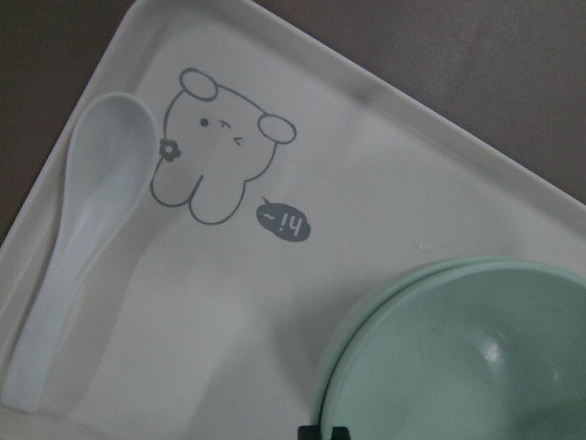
Pixel <554, 118>: less than 100mm from camera?
Answer:
No
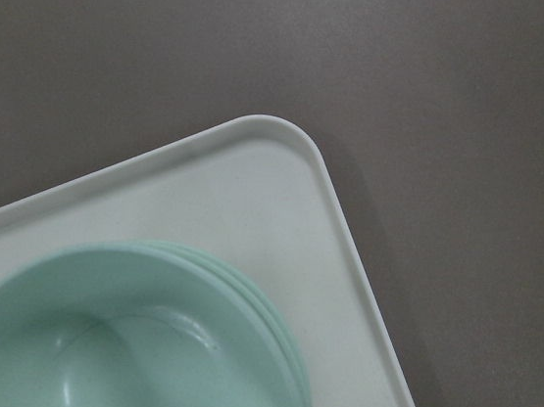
Pixel <298, 341>: less than 300mm from camera?
Answer:
Yes
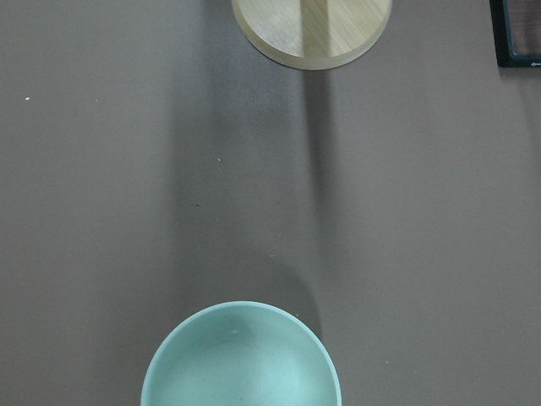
Pixel <183, 54>: less than 780mm from camera?
Answer:
Yes
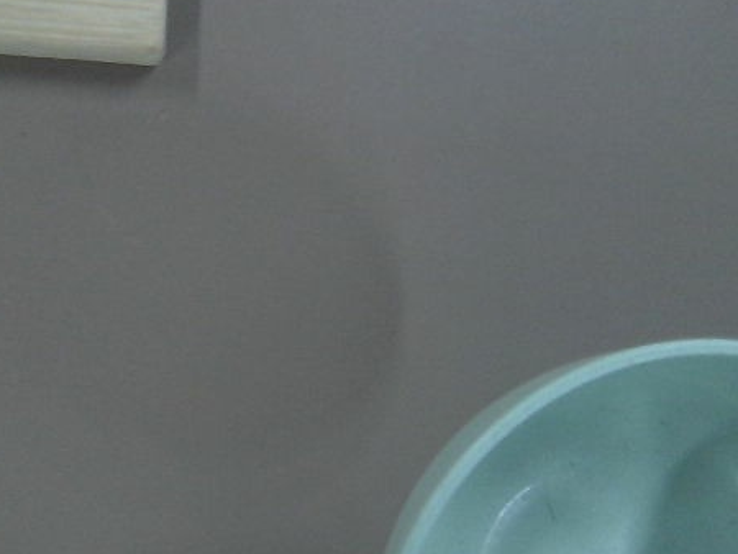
Pixel <720, 213>: less than 600mm from camera?
Answer:
Yes
